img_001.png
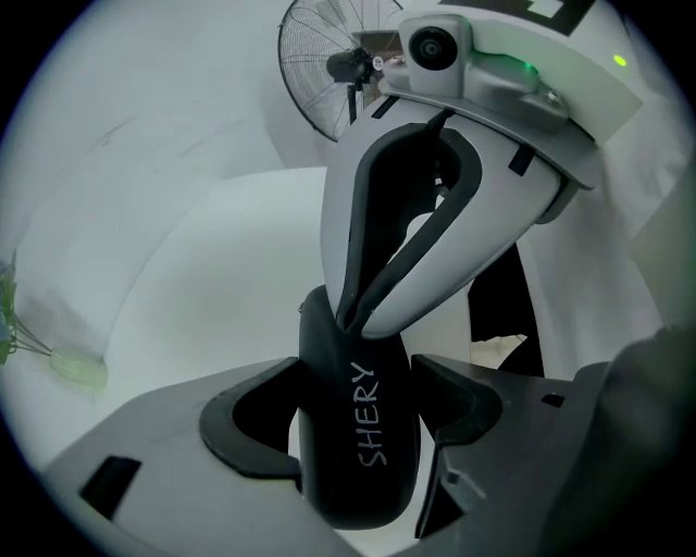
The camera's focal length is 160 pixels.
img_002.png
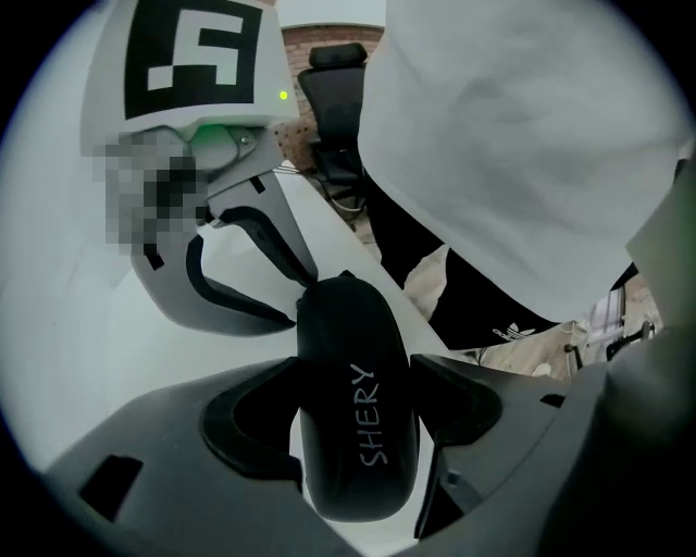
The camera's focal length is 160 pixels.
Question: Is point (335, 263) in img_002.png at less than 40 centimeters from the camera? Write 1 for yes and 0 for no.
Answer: 1

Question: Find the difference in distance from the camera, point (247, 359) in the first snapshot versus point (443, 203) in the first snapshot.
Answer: 6.6 centimeters

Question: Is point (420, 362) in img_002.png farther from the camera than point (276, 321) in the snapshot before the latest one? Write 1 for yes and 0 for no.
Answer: 0

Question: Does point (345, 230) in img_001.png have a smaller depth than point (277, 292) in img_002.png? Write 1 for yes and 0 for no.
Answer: 1

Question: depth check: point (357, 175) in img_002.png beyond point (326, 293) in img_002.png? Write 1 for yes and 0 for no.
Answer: 1

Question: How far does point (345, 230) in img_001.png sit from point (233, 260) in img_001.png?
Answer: 19.4 centimeters

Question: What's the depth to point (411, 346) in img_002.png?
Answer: 12.6 centimeters

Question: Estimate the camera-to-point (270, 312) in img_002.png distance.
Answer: 10.7 centimeters

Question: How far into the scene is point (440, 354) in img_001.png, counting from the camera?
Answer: 11.9 centimeters

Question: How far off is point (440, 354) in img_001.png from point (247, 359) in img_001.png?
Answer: 17.4 centimeters

